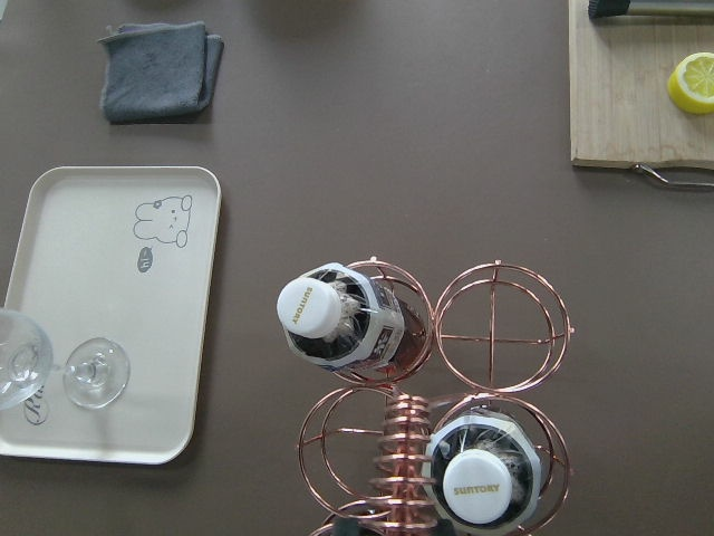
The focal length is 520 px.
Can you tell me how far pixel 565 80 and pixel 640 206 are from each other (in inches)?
6.39

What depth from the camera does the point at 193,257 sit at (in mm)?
557

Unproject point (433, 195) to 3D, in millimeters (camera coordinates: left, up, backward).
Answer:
(-81, 80, -554)

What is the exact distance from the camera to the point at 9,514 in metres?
0.505

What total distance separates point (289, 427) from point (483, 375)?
195mm

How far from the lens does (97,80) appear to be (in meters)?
0.629

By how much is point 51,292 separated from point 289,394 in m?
0.286

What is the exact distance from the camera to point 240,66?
617mm

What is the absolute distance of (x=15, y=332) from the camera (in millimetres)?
389

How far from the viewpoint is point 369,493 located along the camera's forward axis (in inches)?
19.04

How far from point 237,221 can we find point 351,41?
0.254m

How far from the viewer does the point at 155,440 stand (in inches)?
20.09

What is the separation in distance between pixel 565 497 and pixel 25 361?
0.464m

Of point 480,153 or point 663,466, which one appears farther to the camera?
point 480,153

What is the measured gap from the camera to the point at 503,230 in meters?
0.537

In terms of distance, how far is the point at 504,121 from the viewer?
0.569 meters

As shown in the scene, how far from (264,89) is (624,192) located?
41.2 cm

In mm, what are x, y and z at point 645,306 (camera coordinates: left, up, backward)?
(-281, -35, -506)

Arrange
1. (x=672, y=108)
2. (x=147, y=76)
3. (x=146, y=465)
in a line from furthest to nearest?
(x=147, y=76)
(x=672, y=108)
(x=146, y=465)

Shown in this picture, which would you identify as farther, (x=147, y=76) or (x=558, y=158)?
(x=147, y=76)

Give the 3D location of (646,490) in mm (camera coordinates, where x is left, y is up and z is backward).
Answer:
(-260, -197, -464)

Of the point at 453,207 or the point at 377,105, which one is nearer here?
the point at 453,207

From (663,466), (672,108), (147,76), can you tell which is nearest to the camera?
(663,466)
